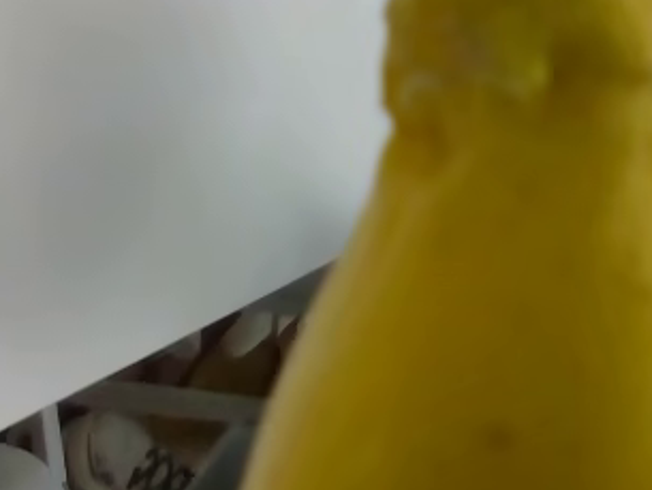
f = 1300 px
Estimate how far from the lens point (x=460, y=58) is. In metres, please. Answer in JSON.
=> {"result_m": 0.079}
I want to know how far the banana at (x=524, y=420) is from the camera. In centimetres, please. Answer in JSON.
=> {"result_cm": 7.1}
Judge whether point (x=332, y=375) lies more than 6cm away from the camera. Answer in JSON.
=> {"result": true}
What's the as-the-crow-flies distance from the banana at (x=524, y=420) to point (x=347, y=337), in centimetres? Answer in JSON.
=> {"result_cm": 1.4}
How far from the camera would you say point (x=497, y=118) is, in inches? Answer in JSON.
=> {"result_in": 3.1}
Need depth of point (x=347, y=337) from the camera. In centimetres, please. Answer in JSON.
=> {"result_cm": 8.0}
